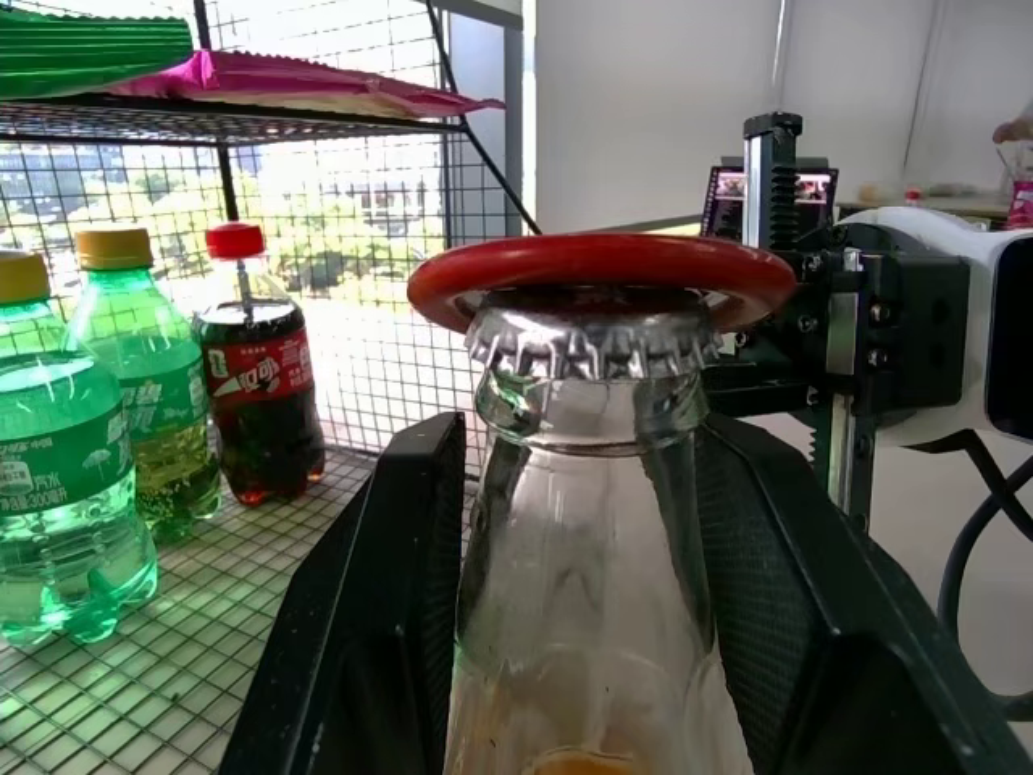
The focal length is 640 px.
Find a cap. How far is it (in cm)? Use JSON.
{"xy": [113, 246], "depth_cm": 28.1}
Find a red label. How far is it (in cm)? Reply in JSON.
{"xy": [249, 372], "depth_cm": 33.1}
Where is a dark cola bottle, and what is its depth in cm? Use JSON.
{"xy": [249, 331], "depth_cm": 32.9}
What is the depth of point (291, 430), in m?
0.357
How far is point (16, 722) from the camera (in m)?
0.225
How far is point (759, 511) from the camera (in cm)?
7.5
